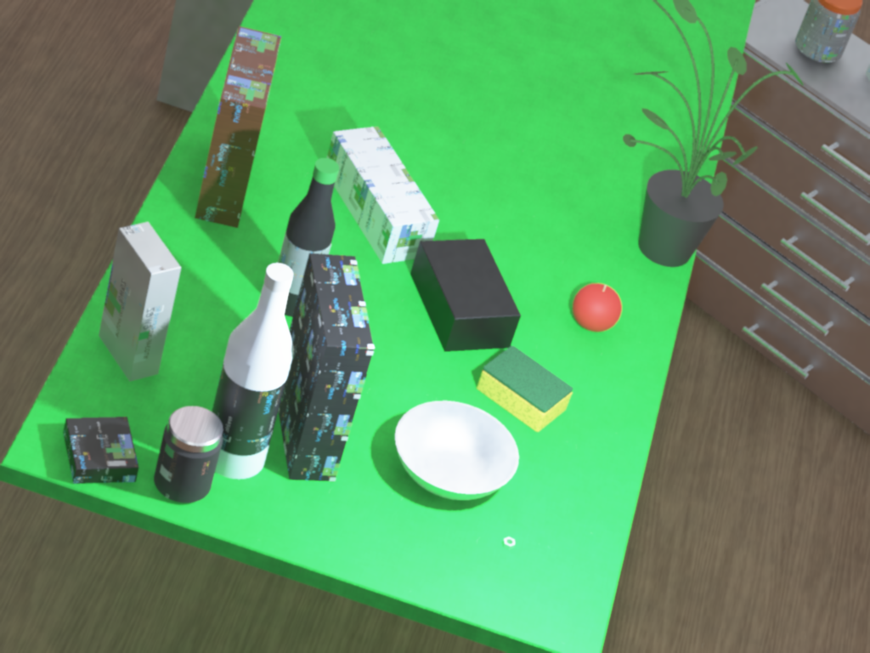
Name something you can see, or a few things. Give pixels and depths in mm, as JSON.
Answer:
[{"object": "jar", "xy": [189, 455], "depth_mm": 2736}, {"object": "sponge", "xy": [524, 388], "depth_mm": 3017}]

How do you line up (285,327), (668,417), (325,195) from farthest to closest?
(668,417) → (325,195) → (285,327)

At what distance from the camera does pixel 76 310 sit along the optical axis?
159.37 inches

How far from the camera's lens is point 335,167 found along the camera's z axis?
2.945 metres

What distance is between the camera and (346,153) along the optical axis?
323.8 cm

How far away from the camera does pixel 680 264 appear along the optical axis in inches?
131.14

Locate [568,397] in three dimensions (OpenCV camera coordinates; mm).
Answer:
(171, 91, 3042)

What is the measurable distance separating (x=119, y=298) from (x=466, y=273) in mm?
484

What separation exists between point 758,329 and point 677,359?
0.163 metres

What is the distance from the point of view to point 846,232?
4.126m

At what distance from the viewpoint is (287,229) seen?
300.4 centimetres

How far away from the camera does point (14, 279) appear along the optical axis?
4.069 meters

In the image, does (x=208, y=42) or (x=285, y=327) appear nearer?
(x=285, y=327)

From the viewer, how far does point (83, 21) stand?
4642 millimetres

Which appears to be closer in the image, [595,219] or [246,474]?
[246,474]

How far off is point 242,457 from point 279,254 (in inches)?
13.14

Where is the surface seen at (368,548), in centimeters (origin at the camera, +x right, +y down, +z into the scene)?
(-7.9, 26.2, 281.0)

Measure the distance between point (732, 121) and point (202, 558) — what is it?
1.243 meters
